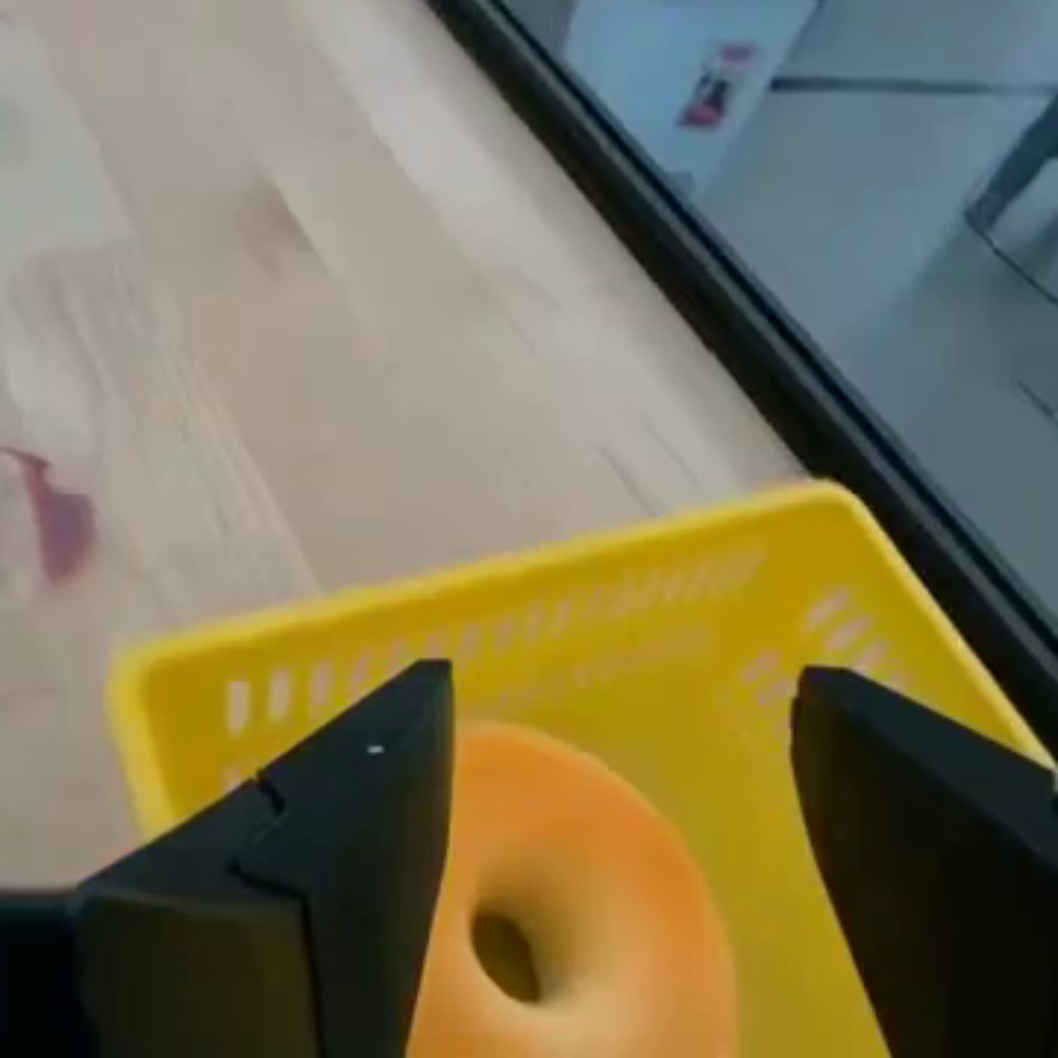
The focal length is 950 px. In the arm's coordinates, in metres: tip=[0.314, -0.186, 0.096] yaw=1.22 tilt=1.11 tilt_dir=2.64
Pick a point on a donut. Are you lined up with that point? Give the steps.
Donut: at (577, 956)
Going straight down, the gripper lands at: (470, 915)
Gap right in the picture: about 0.020 m
Gap up in the picture: about -0.004 m
Picture right, in the arm's axes = (cos(yaw), sin(yaw)) = (cos(1.22), sin(1.22)) = (0.344, 0.939)
Picture up, in the arm's axes = (-sin(yaw), cos(yaw)) = (-0.939, 0.344)
Move = gap right * picture right + gap up * picture up = 0.020 * (0.344, 0.939) + (-0.004) * (-0.939, 0.344) = (0.011, 0.017) m
Target = tip + move = (0.314, -0.186) + (0.011, 0.017) = (0.325, -0.169) m
Distance to move = sqrt(0.011^2 + 0.017^2) = 0.02025 m
Lined up (within 0.02 m)? 0.02025 >= 0.02, so no
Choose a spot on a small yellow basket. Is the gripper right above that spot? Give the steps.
Small yellow basket: at (630, 636)
Going straight down, the gripper lands at: (470, 915)
Gap right in the picture: about 0.031 m
Gap up in the picture: about 0.060 m
Picture right, in the arm's axes = (cos(yaw), sin(yaw)) = (cos(1.22), sin(1.22)) = (0.344, 0.939)
Picture up, in the arm's axes = (-sin(yaw), cos(yaw)) = (-0.939, 0.344)
Move = gap right * picture right + gap up * picture up = 0.031 * (0.344, 0.939) + 0.060 * (-0.939, 0.344) = (-0.046, 0.050) m
Target = tip + move = (0.314, -0.186) + (-0.046, 0.050) = (0.268, -0.136) m
Distance to move = sqrt((-0.046)^2 + 0.050^2) = 0.068 m
Lined up (within 0.02 m)? 0.068 >= 0.02, so no
